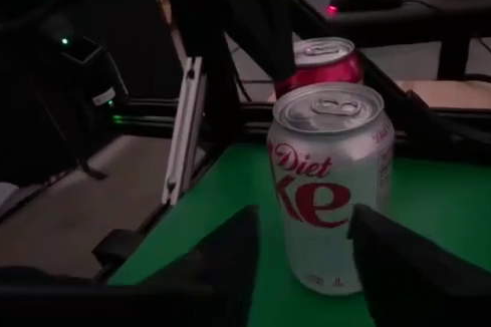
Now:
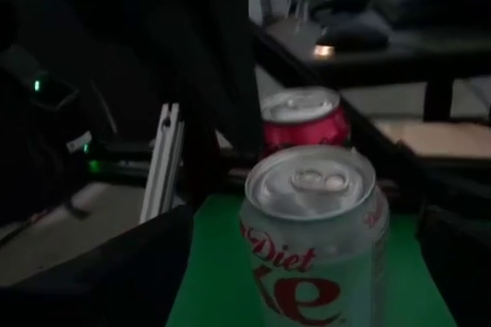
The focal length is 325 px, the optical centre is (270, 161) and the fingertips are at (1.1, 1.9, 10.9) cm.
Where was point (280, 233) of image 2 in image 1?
[303, 146]
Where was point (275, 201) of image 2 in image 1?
[299, 122]
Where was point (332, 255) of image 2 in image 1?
[345, 163]
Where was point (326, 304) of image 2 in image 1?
[339, 207]
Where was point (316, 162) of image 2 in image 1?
[333, 95]
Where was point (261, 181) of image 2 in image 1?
[287, 107]
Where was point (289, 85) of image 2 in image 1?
[306, 37]
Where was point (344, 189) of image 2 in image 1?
[356, 113]
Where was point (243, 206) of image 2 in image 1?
[270, 130]
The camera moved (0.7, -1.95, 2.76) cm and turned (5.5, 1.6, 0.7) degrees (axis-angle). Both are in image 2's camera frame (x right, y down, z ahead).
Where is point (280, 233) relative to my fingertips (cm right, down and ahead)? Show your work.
Match in image 1: (303, 146)
Lens distortion: small
Without the rotation = (303, 146) rotated by (-5.5, -1.6, -0.7) degrees = (294, 177)
Parallax in y = 177 - 233 = -56 px
Pixels from centre = 177 - 161 = 16 px
Depth = (focal length * move down - pixels from centre * move ahead) / parallax = (325 * (-1.95) - 16 * 2.76) / (-56) = (-633.75 - 44.16) / (-56) = -677.91 / (-56) = 12.1 cm
Right of the camera = (x - centre x) * depth / focal length = (280 - 270) * 12.1 / 325 = 0.4 cm
Down from the camera = (y - centre y) * depth / focal length = (233 - 161) * 12.1 / 325 = 2.7 cm
From the fingertips = (right, down, depth) - fingertips = (0.4, 2.7, 12.1) - (1.1, 1.9, 10.9) = (-0.7, 0.8, 1.2) cm
Is that point where the fingertips would close? maybe
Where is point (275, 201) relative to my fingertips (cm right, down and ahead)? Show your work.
Match in image 1: (299, 122)
Lens distortion: small
Without the rotation = (299, 122) rotated by (-5.5, -1.6, -0.7) degrees = (289, 153)
Parallax in y = 153 - 201 = -48 px
Pixels from centre = 153 - 161 = -8 px
Depth = (focal length * move down - pixels from centre * move ahead) / parallax = (325 * (-1.95) - (-8) * 2.76) / (-48) = (-633.75 - (-22.08)) / (-48) = -611.67 / (-48) = 12.7 cm
Right of the camera = (x - centre x) * depth / focal length = (275 - 270) * 12.7 / 325 = 0.2 cm
Down from the camera = (y - centre y) * depth / focal length = (201 - 161) * 12.7 / 325 = 1.6 cm
From the fingertips = (right, down, depth) - fingertips = (0.2, 1.6, 12.7) - (1.1, 1.9, 10.9) = (-0.9, -0.3, 1.8) cm
Is that point where the fingertips would close? no
